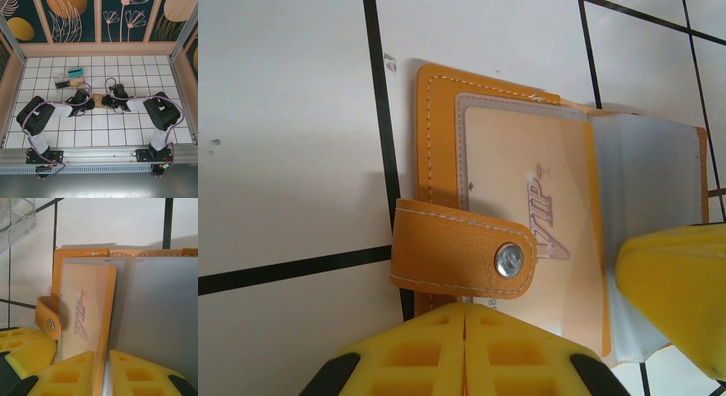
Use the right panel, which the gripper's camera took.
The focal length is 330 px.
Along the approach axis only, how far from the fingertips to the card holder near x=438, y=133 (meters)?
0.028 m
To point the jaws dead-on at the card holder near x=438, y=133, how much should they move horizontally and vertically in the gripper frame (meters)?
0.008 m to the left / 0.047 m up
